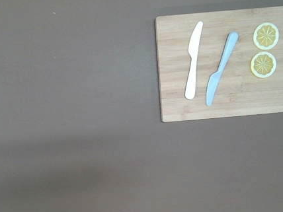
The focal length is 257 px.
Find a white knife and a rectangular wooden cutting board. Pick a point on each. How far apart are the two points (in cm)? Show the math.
White knife: at (194, 59), depth ≈ 58.5 cm
Rectangular wooden cutting board: at (237, 102), depth ≈ 60.1 cm
Gap across the image ≈ 14.6 cm
Depth gap = 60.1 - 58.5 = 1.6 cm
Total distance = √(gap across the image² + depth gap²) = √(14.6² + 1.6²) = 14.7 cm
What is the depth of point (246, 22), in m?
0.58
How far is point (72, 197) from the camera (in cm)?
64.1
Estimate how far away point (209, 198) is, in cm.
64.6
